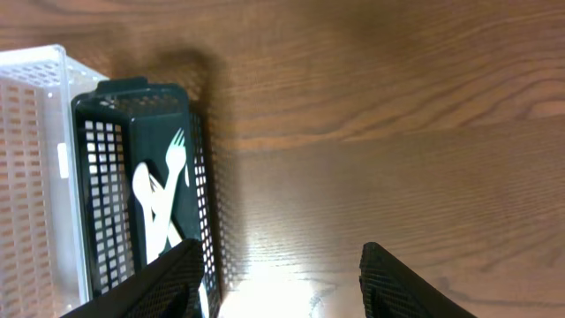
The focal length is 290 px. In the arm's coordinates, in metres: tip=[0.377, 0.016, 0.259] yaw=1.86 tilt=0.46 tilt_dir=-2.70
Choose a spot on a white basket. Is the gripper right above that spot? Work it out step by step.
White basket: pixel (44, 78)
Going straight down, the gripper lands at: (297, 190)
Offset right in the picture ≈ -0.308 m
Offset up in the picture ≈ 0.136 m
Picture right, in the arm's axes = (cos(yaw), sin(yaw)) = (cos(1.86), sin(1.86)) = (-0.285, 0.958)
Picture up, in the arm's axes = (-sin(yaw), cos(yaw)) = (-0.958, -0.285)
Move = offset right × picture right + offset up × picture up = -0.308 × (-0.285, 0.958) + 0.136 × (-0.958, -0.285) = (-0.043, -0.334) m
Target = tip + move = (0.377, 0.016) + (-0.043, -0.334) = (0.334, -0.318) m
Distance to move = √((-0.043)² + (-0.334)²) = 0.337 m
Lined up (within 0.02 m)? 0.337 ≥ 0.02, so no
